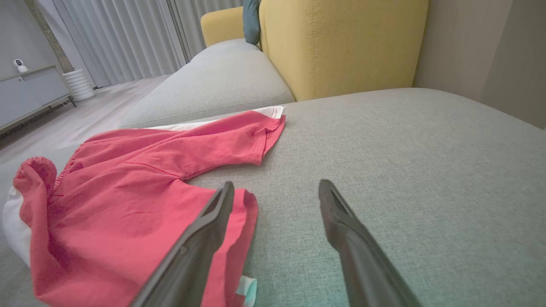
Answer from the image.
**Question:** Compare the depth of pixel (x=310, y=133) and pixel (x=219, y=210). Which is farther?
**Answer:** pixel (x=310, y=133)

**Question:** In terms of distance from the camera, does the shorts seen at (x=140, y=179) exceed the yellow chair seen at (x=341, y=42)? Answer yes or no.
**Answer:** No.

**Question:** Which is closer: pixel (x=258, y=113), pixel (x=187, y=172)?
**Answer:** pixel (x=187, y=172)

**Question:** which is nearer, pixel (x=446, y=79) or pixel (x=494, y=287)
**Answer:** pixel (x=494, y=287)

